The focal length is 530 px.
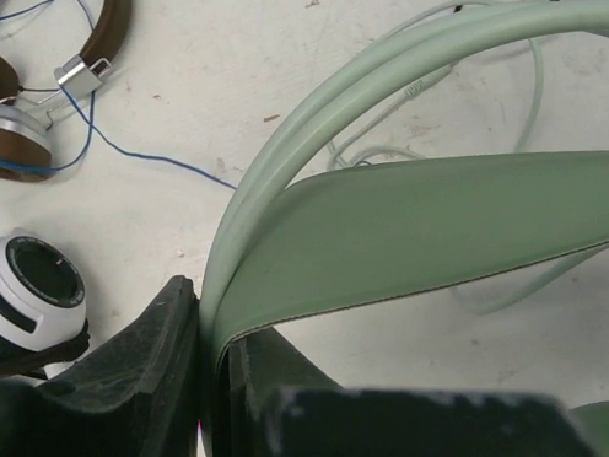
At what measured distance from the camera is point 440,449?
3.3 cm

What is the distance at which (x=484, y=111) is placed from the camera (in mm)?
376

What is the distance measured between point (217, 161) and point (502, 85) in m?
0.205

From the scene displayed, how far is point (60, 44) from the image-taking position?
433 millimetres

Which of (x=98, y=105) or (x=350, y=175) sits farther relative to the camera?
(x=98, y=105)

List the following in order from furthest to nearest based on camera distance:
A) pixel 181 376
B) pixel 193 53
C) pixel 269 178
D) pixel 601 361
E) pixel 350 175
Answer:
pixel 193 53 > pixel 601 361 > pixel 350 175 > pixel 269 178 > pixel 181 376

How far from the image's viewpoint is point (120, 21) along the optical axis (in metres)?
0.408

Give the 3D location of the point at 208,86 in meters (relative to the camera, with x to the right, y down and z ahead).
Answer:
(-0.076, -0.111, 0.410)

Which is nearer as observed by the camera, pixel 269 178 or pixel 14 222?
pixel 269 178

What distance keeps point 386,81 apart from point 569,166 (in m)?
0.053

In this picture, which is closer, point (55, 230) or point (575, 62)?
point (575, 62)

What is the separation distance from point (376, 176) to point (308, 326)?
265 mm

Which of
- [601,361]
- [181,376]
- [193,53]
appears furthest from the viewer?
[193,53]

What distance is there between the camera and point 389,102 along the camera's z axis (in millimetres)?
387

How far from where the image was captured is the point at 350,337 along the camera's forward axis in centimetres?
37.6

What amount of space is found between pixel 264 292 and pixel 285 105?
1.018 ft

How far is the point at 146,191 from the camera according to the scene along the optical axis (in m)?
0.411

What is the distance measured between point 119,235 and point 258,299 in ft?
1.101

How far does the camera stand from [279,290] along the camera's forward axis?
0.352 ft

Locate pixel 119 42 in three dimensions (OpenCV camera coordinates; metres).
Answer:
(-0.149, -0.151, 0.413)

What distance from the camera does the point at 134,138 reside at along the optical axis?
417mm

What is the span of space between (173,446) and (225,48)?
37.9 cm

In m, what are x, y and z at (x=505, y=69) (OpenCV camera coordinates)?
(0.133, -0.107, 0.377)
